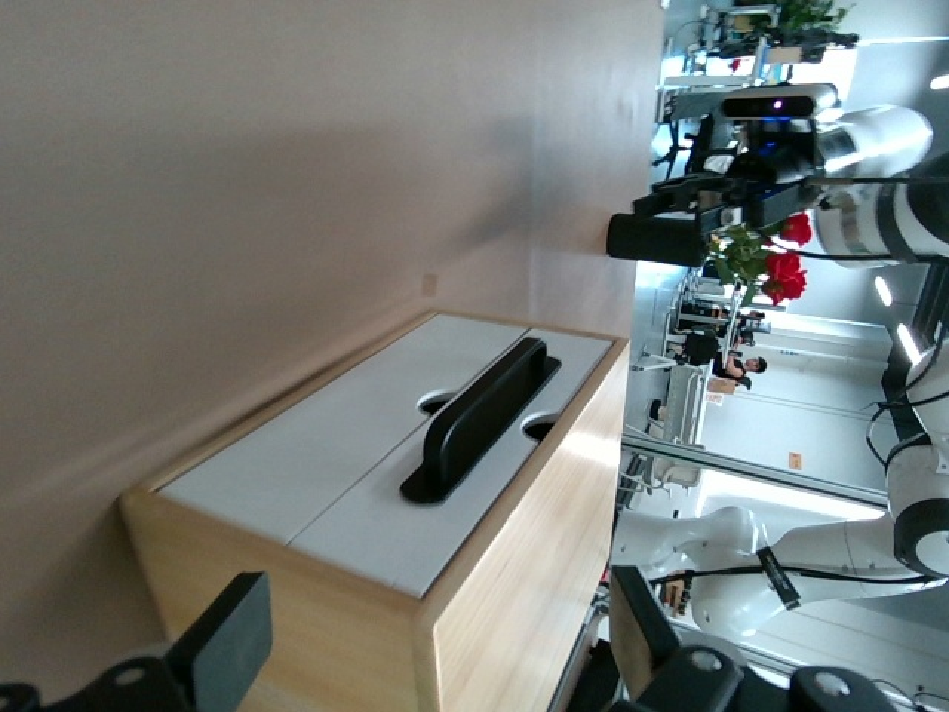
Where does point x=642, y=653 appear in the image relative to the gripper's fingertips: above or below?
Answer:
below
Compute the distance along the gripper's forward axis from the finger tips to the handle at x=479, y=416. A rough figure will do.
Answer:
0.19 meters
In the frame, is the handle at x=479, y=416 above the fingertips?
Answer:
yes
